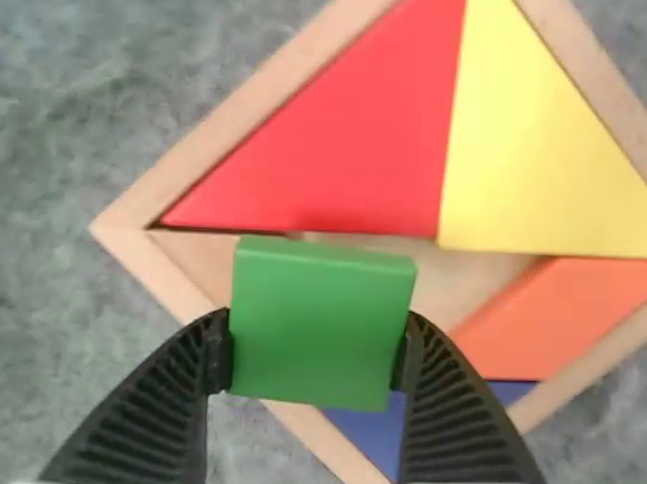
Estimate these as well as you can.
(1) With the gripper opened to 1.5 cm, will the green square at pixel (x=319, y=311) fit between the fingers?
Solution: No
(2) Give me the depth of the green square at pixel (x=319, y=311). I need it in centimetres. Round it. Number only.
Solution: 11
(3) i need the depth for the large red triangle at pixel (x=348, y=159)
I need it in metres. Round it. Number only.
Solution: 0.14
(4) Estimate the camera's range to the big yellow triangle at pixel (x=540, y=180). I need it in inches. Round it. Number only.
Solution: 6
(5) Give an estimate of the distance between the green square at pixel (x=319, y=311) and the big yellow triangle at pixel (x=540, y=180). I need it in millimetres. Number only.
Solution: 72
